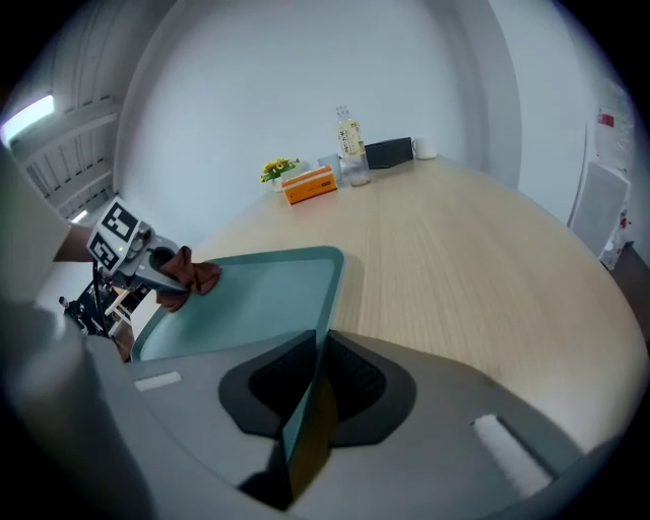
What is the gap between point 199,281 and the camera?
0.220m

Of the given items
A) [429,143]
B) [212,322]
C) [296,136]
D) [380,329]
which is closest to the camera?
[380,329]

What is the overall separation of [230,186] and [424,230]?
131.3 centimetres

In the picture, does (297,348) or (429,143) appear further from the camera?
(429,143)

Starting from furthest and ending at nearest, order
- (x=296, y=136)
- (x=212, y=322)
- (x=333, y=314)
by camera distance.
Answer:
(x=296, y=136)
(x=212, y=322)
(x=333, y=314)

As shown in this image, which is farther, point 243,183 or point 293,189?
point 243,183

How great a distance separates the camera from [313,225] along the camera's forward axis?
28.7 cm

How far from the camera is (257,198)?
104.0 centimetres

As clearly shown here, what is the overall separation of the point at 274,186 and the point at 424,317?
0.887m

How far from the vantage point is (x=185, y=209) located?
4.338 feet

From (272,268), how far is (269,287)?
3.5 centimetres

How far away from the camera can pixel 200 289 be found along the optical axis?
213 mm

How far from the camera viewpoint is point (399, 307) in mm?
114

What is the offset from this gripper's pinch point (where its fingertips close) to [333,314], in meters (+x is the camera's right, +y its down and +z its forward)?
(0.014, -0.002, 0.025)

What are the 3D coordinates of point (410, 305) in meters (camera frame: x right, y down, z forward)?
(0.069, 0.039, 0.112)

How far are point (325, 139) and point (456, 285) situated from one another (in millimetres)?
878

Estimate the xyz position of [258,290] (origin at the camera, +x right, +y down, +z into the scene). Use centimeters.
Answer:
(-8.0, 4.0, 17.2)

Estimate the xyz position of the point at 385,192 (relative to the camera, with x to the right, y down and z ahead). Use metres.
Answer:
(0.136, -0.146, 0.318)

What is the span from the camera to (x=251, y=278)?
0.196 meters

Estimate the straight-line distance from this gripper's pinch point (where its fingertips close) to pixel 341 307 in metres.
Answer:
0.036

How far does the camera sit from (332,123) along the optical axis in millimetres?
629

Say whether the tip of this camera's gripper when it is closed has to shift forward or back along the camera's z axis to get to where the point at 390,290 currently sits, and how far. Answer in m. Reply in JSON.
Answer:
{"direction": "forward", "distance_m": 0.023}

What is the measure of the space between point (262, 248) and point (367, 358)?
26.8cm

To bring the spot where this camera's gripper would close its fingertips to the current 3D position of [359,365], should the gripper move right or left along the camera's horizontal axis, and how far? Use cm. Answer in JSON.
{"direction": "right", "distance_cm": 2.5}

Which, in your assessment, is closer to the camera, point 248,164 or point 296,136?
point 296,136

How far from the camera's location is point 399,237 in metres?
0.182

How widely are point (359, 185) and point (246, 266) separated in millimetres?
365
